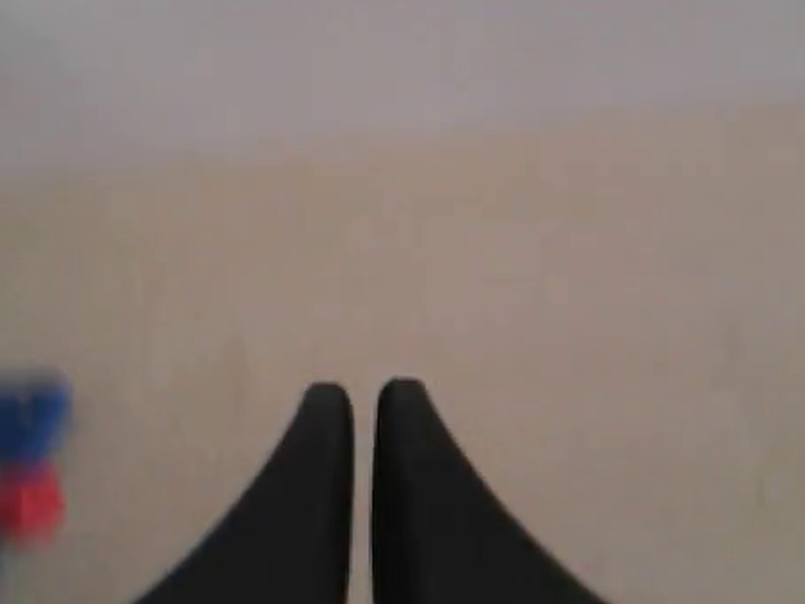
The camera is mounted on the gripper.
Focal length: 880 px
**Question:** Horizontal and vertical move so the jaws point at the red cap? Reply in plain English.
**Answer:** Needs 167 mm to the left and 220 mm down to point at the red cap.

